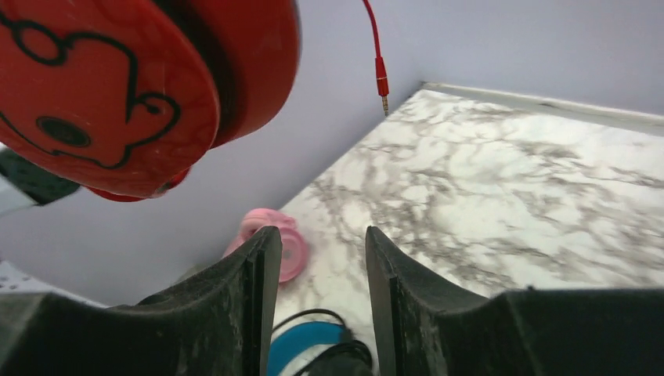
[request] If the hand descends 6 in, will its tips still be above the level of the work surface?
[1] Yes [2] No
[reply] 1
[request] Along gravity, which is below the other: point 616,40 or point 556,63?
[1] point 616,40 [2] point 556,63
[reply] 2
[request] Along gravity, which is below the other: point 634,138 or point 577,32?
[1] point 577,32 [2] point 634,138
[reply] 2
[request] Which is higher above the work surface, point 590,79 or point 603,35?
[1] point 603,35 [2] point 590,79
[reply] 1
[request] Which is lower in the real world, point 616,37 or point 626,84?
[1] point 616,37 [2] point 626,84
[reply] 2
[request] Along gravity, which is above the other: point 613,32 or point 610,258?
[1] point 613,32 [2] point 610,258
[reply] 1
